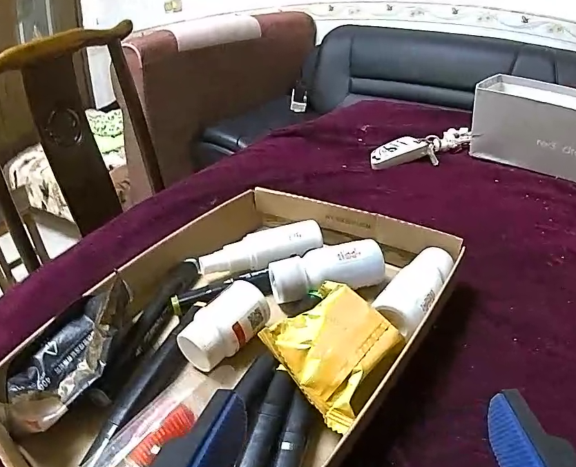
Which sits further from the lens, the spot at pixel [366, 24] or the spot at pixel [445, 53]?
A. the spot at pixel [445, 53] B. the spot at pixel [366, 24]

B

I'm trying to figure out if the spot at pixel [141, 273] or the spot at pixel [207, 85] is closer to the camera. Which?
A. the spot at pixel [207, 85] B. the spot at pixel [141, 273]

B

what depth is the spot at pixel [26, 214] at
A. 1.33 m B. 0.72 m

A

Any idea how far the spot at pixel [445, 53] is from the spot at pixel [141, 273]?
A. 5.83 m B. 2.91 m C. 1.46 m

C

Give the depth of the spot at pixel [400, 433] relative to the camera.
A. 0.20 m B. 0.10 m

A

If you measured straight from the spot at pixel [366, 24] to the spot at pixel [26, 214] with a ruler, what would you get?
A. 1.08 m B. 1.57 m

B

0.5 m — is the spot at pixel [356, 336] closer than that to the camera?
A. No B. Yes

B

